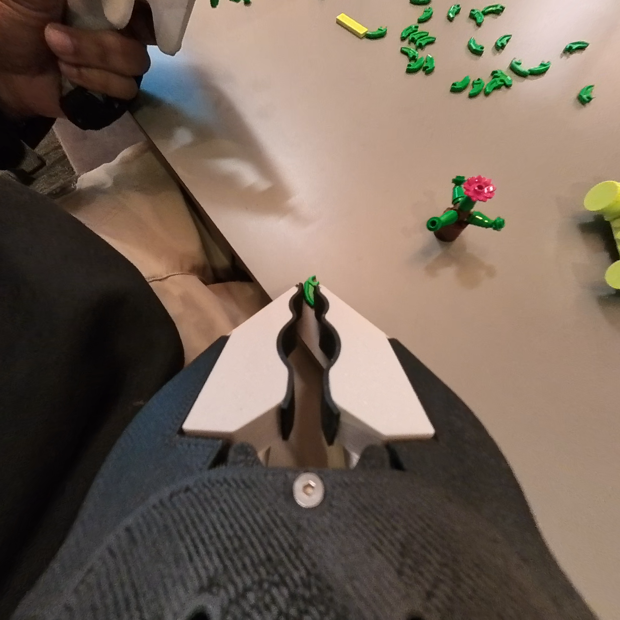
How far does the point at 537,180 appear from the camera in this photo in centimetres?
17.4

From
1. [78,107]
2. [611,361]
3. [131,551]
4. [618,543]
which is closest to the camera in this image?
[131,551]

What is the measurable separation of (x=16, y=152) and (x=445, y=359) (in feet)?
1.062

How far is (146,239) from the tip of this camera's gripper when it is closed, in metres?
0.156

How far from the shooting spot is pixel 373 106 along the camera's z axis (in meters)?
0.200

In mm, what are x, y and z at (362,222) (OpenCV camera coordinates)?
(34, -57, 169)

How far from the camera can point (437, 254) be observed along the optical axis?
16.1 cm

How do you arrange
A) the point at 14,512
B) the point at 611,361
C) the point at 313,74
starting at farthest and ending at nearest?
the point at 313,74 → the point at 611,361 → the point at 14,512

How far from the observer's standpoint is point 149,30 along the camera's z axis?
0.182m

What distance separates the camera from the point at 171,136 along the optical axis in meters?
0.198

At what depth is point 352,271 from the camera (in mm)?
159

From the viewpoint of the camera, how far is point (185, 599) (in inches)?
1.49

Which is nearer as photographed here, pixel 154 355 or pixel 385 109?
pixel 154 355

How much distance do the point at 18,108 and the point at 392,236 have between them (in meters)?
0.275

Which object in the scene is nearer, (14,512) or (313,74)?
(14,512)

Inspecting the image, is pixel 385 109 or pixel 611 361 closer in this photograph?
pixel 611 361

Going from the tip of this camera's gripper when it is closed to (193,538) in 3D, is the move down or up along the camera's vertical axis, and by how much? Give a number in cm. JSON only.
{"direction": "down", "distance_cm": 5.3}

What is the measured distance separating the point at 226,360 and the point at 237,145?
0.178m

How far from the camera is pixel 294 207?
17.5cm

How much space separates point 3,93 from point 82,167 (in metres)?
0.572

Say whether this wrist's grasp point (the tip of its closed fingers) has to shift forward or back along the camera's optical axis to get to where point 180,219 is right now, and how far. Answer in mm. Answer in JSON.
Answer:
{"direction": "forward", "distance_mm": 76}

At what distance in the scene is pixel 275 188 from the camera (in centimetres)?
18.0

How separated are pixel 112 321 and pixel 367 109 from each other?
0.225 meters

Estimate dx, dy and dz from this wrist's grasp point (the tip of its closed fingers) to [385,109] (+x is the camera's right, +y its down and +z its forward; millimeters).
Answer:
(57, -139, 46)

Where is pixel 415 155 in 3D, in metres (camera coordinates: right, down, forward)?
(0.075, -0.109, 0.184)

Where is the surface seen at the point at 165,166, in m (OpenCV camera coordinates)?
(-0.136, -0.135, 0.244)

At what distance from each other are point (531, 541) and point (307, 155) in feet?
0.697
